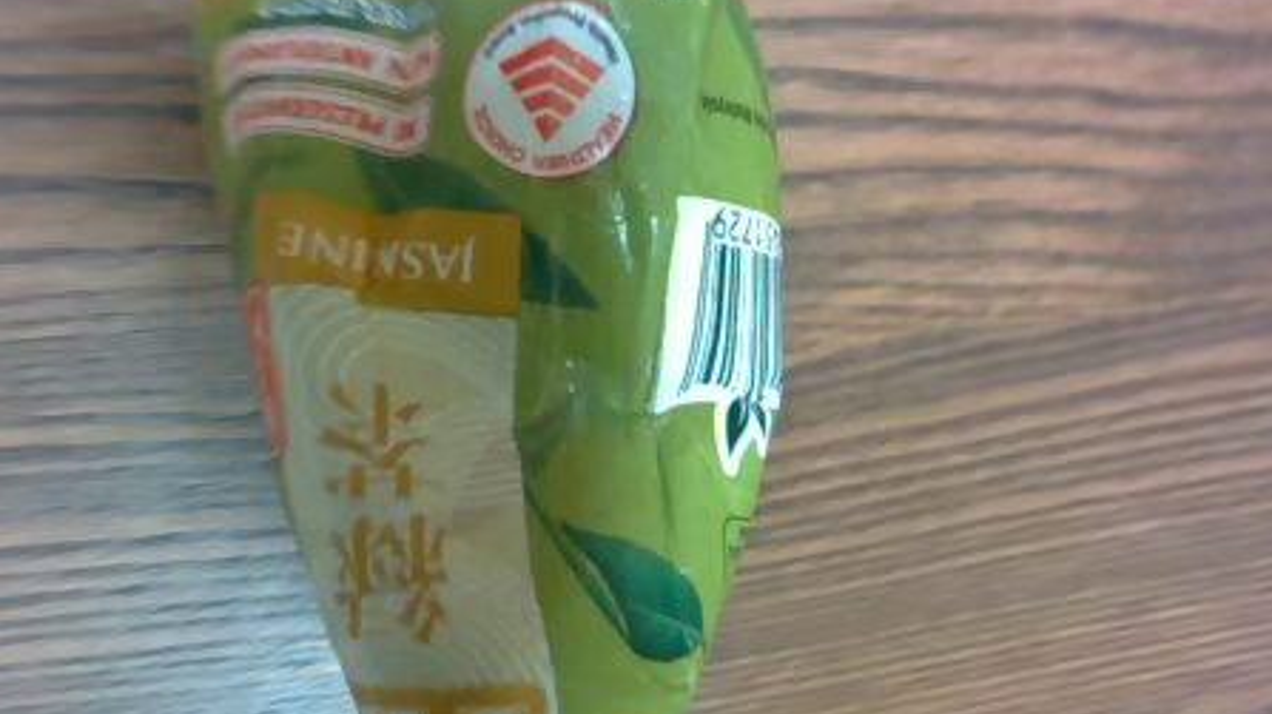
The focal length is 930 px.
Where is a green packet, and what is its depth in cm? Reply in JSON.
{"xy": [493, 120], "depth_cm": 6.8}
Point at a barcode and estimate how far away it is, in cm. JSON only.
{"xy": [721, 345], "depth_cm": 7.3}
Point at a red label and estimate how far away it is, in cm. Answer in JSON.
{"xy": [257, 291], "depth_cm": 7.3}
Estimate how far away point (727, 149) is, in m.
0.074
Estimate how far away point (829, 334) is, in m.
0.149
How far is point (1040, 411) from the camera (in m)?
0.162
